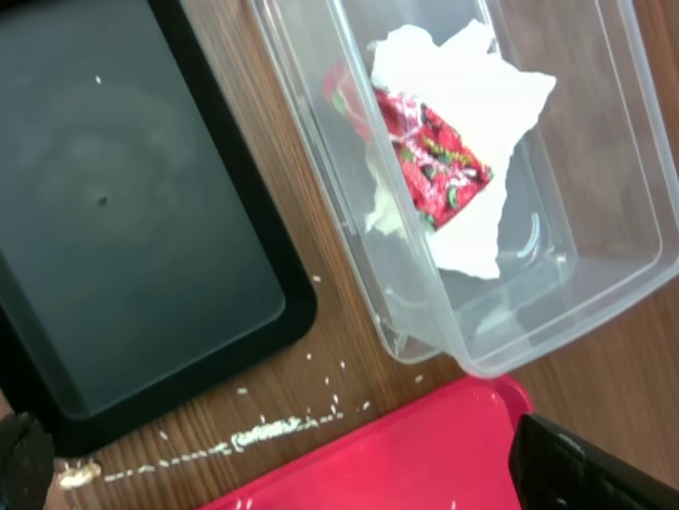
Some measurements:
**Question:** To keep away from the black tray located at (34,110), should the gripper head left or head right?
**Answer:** right

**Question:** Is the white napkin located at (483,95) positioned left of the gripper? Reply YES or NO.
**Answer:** NO

